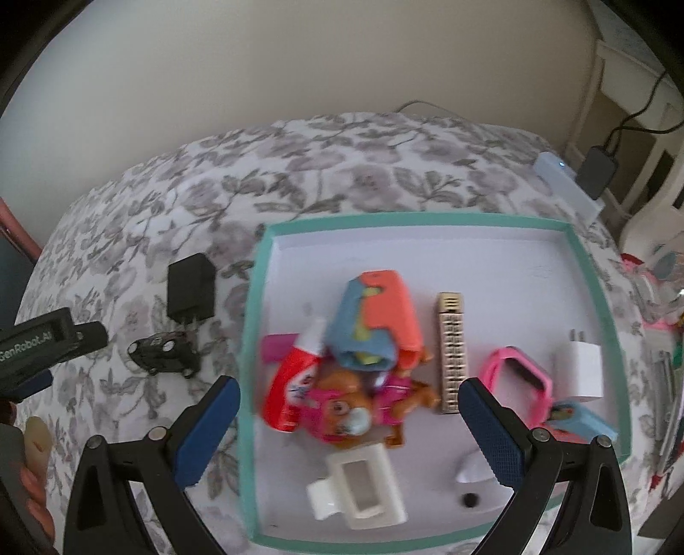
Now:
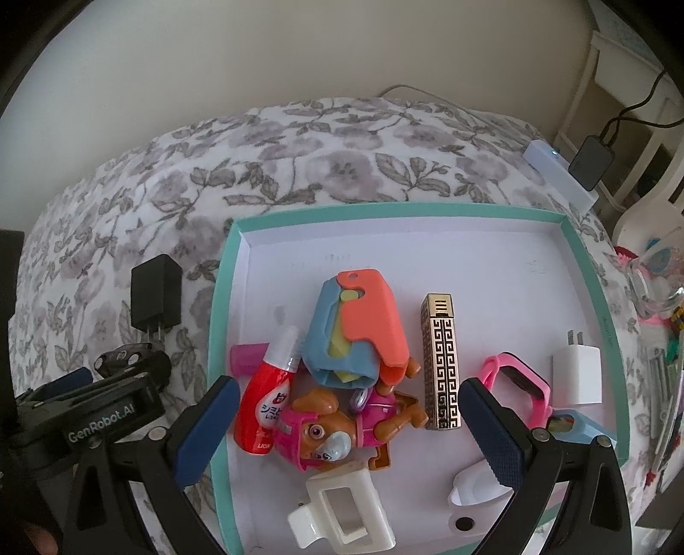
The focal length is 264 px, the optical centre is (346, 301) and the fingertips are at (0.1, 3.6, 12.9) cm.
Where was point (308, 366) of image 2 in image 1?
[333, 351]
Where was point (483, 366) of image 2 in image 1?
[489, 357]
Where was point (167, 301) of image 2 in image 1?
[202, 295]
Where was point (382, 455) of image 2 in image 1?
[397, 434]
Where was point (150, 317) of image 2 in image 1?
[186, 309]
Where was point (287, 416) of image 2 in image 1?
[313, 394]
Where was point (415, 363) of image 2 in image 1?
[428, 351]
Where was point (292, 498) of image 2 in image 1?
[312, 472]
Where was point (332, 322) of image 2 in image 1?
[356, 314]
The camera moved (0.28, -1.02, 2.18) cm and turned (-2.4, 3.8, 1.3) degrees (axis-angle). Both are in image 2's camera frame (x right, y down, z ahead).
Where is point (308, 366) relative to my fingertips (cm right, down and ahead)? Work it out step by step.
In image 1: (333, 351)
Lens distortion: small
Corrected for the turn = (333, 351) rotated by (2.4, -3.8, -1.3) degrees = (317, 340)
Disparity in y = 340 - 366 = -26 px
Pixels from centre = 340 - 301 = 39 px
Depth = (focal length * move down - pixels from centre * move ahead) / disparity = (264 * (-1.02) - 39 * 2.18) / (-26) = (-269.28 - 85.02) / (-26) = -354.3 / (-26) = 13.6 cm
Right of the camera: about -2.1 cm
Down from the camera: about 3.5 cm
Offset = (right, down, depth) - fingertips = (-2.1, 3.5, 13.6) - (0.1, 3.6, 12.9) = (-2.2, -0.1, 0.7) cm
If I closed now, would that point be between the fingertips? maybe
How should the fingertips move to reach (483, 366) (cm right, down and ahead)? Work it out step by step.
In image 1: (489, 357)
Lens distortion: significant, but it mostly cancels in the depth
Corrected for the turn = (489, 357) rotated by (2.4, -3.8, -1.3) degrees = (467, 341)
Disparity in y = 341 - 366 = -25 px
Pixels from centre = 341 - 301 = 40 px
Depth = (focal length * move down - pixels from centre * move ahead) / disparity = (264 * (-1.02) - 40 * 2.18) / (-25) = (-269.28 - 87.2) / (-25) = -356.48 / (-25) = 14.3 cm
Right of the camera: about 8.4 cm
Down from the camera: about 4.0 cm
Offset = (right, down, depth) - fingertips = (8.4, 4.0, 14.3) - (0.1, 3.6, 12.9) = (8.3, 0.4, 1.4) cm
If I closed now, would that point be between the fingertips? no
